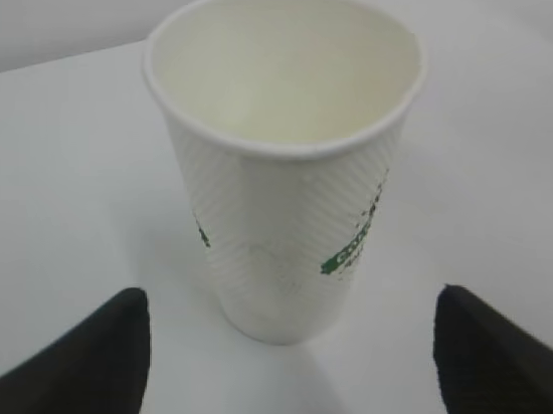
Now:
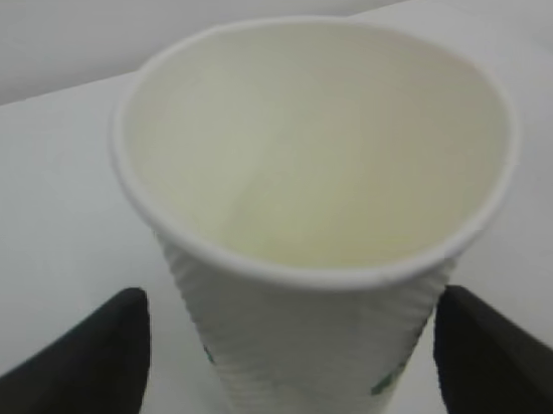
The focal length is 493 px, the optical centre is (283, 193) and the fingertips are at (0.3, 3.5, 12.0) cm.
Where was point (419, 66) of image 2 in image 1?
[365, 23]
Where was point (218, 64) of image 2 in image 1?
[220, 19]
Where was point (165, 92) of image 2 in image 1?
[181, 37]
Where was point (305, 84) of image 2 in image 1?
[284, 36]
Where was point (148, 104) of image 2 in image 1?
[168, 44]
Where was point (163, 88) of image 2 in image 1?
[179, 34]
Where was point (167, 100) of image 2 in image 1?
[182, 43]
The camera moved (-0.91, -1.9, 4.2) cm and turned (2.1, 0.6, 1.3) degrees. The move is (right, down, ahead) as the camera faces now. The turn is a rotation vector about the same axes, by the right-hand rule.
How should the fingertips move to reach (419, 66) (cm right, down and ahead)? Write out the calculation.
In image 1: (365, 23)
Lens distortion: small
Corrected for the turn = (365, 23) rotated by (-2.1, -0.6, -1.3) degrees = (355, 42)
Disparity in x = 355 − 419 = -64 px
Pixels from centre = 355 − 283 = 72 px
Depth = (focal length × move right − pixels from centre × move ahead) / disparity = (493 × (-0.91) − 72 × 4.2) / (-64) = (-448.63 − 302.4) / (-64) = -751.03 / (-64) = 11.7 cm
Right of the camera = (x − centre x) × depth / focal length = (419 − 283) × 11.7 / 493 = 3.2 cm
Down from the camera = (y − centre y) × depth / focal length = (66 − 193) × 11.7 / 493 = -3.0 cm
From the fingertips = (right, down, depth) − fingertips = (3.2, -3.0, 11.7) − (0.3, 3.5, 12.0) = (2.9, -6.5, -0.3) cm
Between the fingers? no
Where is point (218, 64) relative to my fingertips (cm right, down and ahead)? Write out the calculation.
In image 1: (220, 19)
Lens distortion: small
Corrected for the turn = (220, 19) rotated by (-2.1, -0.6, -1.3) degrees = (212, 40)
Disparity in y = 40 − 64 = -24 px
Pixels from centre = 40 − 193 = -153 px
Depth = (focal length × move down − pixels from centre × move ahead) / disparity = (493 × (-1.9) − (-153) × 4.2) / (-24) = (-936.7 − (-642.6)) / (-24) = -294.1 / (-24) = 12.3 cm
Right of the camera = (x − centre x) × depth / focal length = (218 − 283) × 12.3 / 493 = -1.6 cm
Down from the camera = (y − centre y) × depth / focal length = (64 − 193) × 12.3 / 493 = -3.2 cm
From the fingertips = (right, down, depth) − fingertips = (-1.6, -3.2, 12.3) − (0.3, 3.5, 12.0) = (-1.9, -6.7, 0.3) cm
Between the fingers? no
